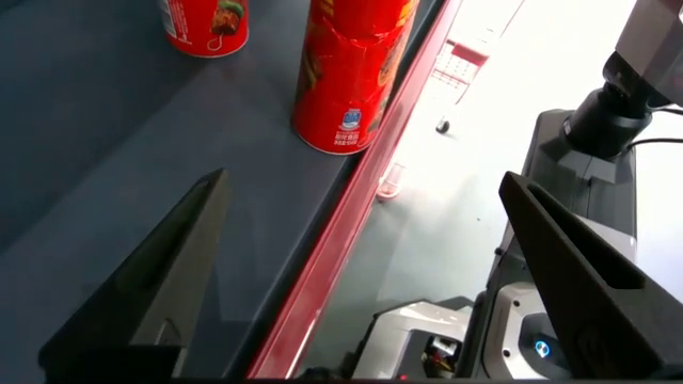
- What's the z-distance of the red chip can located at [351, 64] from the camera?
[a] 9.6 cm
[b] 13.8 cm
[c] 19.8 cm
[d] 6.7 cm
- c
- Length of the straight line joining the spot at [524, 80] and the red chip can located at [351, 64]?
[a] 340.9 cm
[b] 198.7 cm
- b
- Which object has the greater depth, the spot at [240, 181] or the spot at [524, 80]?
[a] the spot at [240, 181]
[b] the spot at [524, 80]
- b
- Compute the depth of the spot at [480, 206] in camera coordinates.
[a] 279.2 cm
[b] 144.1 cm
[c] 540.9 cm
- b
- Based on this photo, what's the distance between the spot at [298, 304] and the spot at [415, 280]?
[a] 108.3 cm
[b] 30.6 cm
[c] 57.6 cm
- a
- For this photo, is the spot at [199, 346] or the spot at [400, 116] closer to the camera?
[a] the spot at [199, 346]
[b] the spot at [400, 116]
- a
